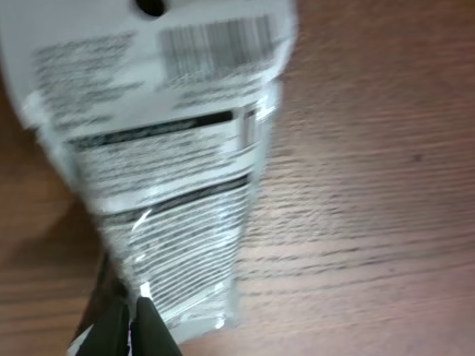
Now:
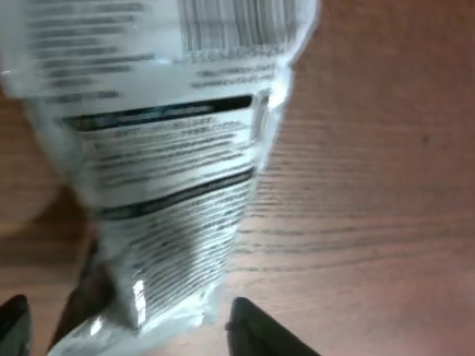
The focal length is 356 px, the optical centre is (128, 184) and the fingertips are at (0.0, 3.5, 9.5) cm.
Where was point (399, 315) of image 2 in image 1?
[441, 331]
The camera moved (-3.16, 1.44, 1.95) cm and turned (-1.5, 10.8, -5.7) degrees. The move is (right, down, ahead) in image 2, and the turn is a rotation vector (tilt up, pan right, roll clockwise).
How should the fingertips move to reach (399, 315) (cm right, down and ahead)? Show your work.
Same point in image 1: (441, 331)
Lens distortion: small
Without the rotation = (441, 331) rotated by (1.5, -10.8, 5.7) degrees = (323, 326)
Shift in x = 323 − 399 = -76 px
Pixels from centre = 323 − 128 = 195 px
Depth = (focal length × move right − pixels from centre × move ahead) ÷ shift = (356 × (-3.16) − 195 × 1.95) ÷ (-76) = (-1124.96 − 380.25) ÷ (-76) = -1505.21 ÷ (-76) = 19.8 cm
Right of the camera ≈ 15.3 cm
Down from the camera ≈ 7.3 cm
Offset = (right, down, depth) − fingertips = (15.3, 7.3, 19.8) − (0.0, 3.5, 9.5) = (15.3, 3.8, 10.3) cm
Between the fingers? no
